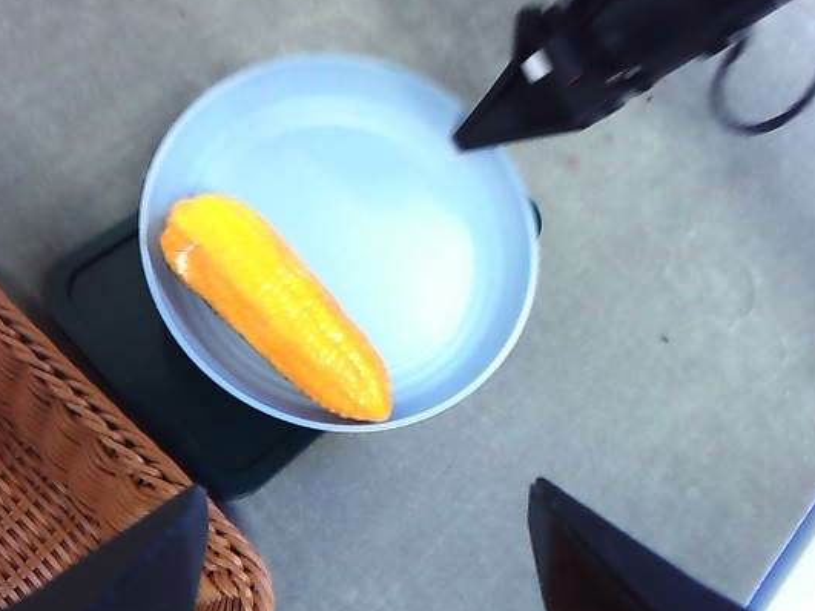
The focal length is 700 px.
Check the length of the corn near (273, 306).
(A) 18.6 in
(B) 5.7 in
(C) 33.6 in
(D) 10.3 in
B
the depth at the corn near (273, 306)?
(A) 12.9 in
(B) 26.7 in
A
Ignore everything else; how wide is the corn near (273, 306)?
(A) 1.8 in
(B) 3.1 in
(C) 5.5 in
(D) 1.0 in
A
